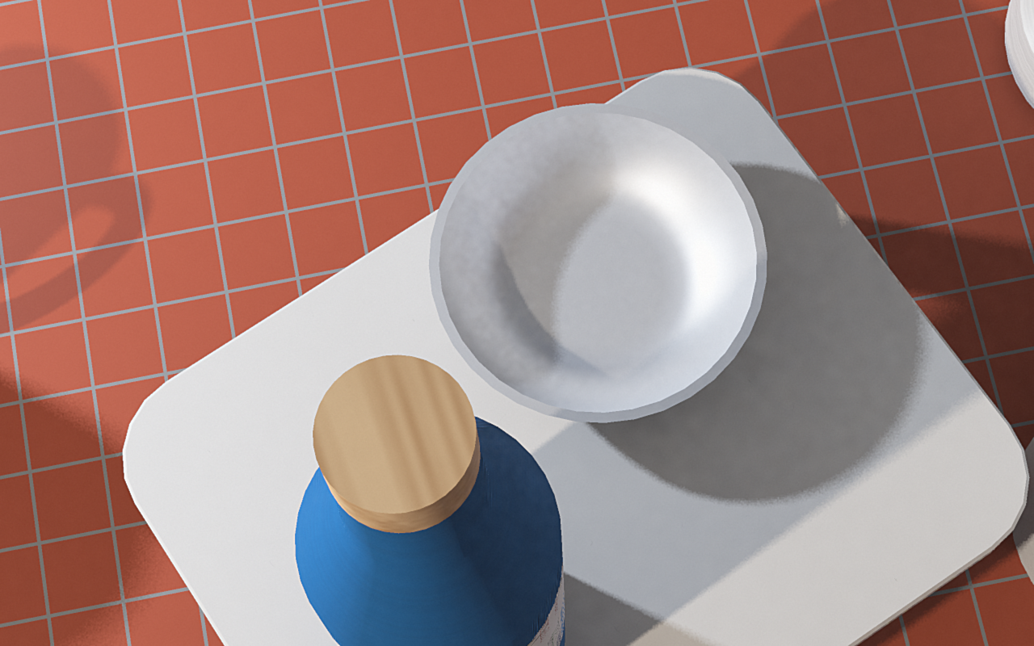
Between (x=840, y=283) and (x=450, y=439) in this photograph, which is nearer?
(x=450, y=439)

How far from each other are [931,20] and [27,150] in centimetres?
32.3

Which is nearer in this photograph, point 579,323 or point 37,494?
point 579,323

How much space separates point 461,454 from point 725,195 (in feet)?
0.845

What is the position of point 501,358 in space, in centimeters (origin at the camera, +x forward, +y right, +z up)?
(62.4, -0.5, -1.0)

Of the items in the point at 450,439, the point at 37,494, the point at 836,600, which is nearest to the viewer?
the point at 450,439

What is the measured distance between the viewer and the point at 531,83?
75.8 centimetres

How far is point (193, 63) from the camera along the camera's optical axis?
30.08 inches

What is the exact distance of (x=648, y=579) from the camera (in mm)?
616

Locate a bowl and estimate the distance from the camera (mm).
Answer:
(598, 262), 641 mm

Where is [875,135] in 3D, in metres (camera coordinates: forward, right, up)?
(0.749, 0.125, 0.066)

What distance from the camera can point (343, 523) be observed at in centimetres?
43.2

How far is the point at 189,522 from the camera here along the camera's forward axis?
0.625 m

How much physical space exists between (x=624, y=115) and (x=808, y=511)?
0.420 ft

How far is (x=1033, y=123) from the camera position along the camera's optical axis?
0.749m

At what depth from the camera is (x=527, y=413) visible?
0.632 meters

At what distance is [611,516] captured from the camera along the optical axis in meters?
0.622

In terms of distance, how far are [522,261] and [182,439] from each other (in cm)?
11.4
